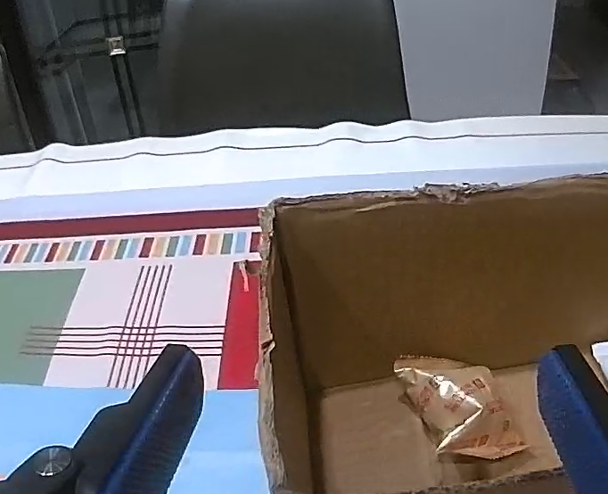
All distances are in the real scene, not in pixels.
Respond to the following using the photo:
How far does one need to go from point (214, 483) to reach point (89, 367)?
137 mm

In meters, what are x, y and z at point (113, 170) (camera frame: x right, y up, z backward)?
(-0.212, 0.081, -0.578)

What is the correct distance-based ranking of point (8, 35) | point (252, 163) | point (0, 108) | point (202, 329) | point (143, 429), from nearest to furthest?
point (143, 429) < point (202, 329) < point (252, 163) < point (0, 108) < point (8, 35)

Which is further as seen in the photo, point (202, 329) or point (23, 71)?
point (23, 71)

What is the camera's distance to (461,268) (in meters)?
0.279

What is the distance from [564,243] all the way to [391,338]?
0.111 metres

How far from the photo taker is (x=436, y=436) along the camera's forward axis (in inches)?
11.59

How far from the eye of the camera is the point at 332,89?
0.825m

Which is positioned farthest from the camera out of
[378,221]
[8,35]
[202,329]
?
[8,35]

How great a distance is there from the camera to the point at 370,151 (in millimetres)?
561

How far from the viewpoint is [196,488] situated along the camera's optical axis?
30.3 cm

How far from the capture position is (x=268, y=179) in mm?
538

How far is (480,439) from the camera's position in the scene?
0.898 feet

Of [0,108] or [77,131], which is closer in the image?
[0,108]

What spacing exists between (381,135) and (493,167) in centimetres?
12.9

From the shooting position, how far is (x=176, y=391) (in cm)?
10.7

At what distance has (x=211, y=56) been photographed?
0.819 metres

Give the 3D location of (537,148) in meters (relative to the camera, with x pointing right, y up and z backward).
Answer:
(0.248, 0.104, -0.542)

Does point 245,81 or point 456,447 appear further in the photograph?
point 245,81

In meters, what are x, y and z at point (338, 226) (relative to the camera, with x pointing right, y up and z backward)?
(0.016, 0.009, -0.259)

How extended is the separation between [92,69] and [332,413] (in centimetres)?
147.1

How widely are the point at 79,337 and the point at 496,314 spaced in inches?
11.98

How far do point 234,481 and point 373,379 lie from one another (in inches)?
4.20
